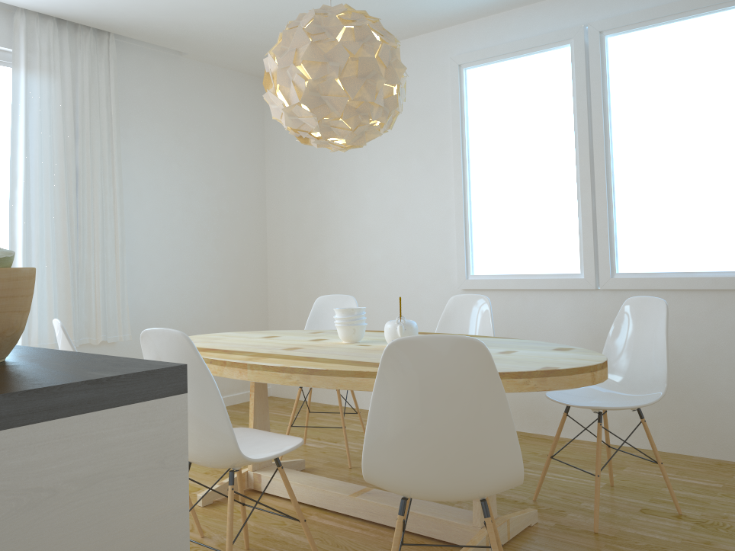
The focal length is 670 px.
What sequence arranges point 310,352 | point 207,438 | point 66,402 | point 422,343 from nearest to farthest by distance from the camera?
point 66,402 → point 422,343 → point 207,438 → point 310,352

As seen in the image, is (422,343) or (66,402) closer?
(66,402)

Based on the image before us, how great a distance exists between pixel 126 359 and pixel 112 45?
13.5 feet

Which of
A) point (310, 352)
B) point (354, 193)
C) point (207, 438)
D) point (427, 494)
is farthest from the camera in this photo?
point (354, 193)

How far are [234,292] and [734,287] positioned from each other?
3.55 metres

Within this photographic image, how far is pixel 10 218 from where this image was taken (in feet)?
13.3

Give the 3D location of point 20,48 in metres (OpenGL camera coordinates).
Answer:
(-2.13, 1.39, -4.06)

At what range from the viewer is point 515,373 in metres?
2.19

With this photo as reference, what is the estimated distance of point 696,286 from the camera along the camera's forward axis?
11.9 feet

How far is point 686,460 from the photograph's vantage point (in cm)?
364

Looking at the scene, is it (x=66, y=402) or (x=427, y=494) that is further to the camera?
(x=427, y=494)

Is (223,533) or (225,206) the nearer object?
(223,533)

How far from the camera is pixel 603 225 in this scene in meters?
3.91

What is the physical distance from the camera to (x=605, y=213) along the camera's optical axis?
12.8 feet

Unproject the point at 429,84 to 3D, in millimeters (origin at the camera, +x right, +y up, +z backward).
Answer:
(437, 1346, -4669)

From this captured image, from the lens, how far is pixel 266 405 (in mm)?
3408

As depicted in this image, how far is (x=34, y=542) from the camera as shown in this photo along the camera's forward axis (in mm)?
788

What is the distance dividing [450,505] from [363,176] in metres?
2.69

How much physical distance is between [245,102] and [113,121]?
1311 mm

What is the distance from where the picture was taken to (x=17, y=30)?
13.3 feet

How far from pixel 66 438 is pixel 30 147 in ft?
12.7

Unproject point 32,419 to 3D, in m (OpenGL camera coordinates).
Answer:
(-0.38, -0.16, -0.78)

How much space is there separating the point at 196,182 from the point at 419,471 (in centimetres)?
384
